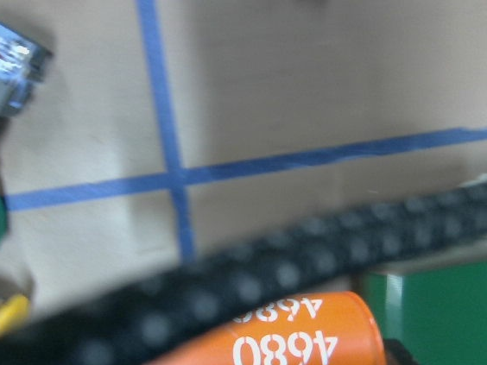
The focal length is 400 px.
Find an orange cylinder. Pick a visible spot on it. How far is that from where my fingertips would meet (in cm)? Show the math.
Where the fingertips would meet: at (257, 352), depth ≈ 16.0 cm
Orange cylinder: at (304, 354), depth ≈ 12.8 cm
Forward = object depth - fingertip depth = 12.8 - 16.0 = -3.2 cm
Right of the fingertips ≈ 1.2 cm
Down from the fingertips ≈ -1.1 cm
Straight-line distance = √(forward² + right² + down²) = √((-3.2)² + 1.2² + (-1.1)²) = 3.6 cm
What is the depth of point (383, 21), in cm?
22.3
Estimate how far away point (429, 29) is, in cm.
22.6
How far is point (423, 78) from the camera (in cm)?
23.2
